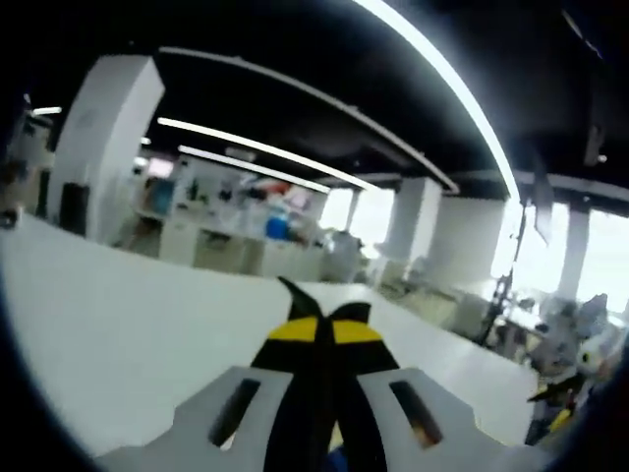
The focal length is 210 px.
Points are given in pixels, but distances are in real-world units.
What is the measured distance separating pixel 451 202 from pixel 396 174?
1598 mm

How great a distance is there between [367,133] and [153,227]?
366.6cm

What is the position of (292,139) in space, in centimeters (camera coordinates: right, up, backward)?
(-64.8, 195.0, -414.7)

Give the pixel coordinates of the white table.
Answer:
(118,324)

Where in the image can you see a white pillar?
(93,138)

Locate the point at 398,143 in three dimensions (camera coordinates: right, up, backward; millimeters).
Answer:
(1243, 1433, -3067)

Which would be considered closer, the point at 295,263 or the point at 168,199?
the point at 168,199

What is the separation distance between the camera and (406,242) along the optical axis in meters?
4.285

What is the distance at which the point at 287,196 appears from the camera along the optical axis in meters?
7.682

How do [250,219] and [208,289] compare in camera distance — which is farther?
[250,219]

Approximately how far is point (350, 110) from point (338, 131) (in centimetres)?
89.3

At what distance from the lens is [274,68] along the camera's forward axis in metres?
2.086

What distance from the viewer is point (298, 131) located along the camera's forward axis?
372.1 cm

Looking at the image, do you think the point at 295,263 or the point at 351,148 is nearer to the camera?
the point at 295,263

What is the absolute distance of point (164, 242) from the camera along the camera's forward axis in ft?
5.540

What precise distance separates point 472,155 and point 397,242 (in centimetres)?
250.0

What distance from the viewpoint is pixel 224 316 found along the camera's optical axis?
538 mm

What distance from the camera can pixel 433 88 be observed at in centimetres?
179.4

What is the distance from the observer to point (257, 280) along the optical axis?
0.920 meters
